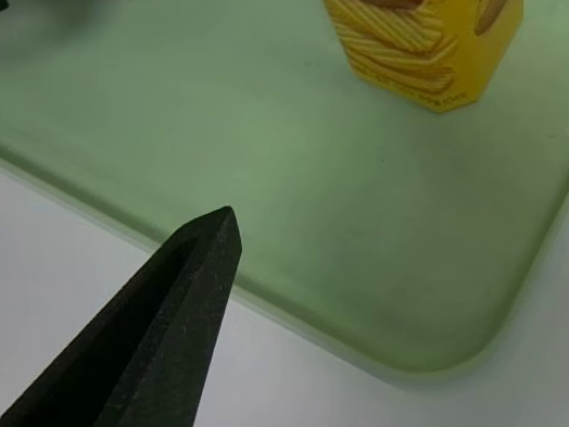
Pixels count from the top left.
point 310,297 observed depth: 27.1 centimeters
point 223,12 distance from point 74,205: 10.2 centimeters
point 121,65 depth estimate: 32.9 centimeters
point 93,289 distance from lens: 30.3 centimeters
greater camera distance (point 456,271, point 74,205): point 74,205
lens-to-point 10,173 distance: 33.1 centimeters
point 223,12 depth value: 32.1 centimeters
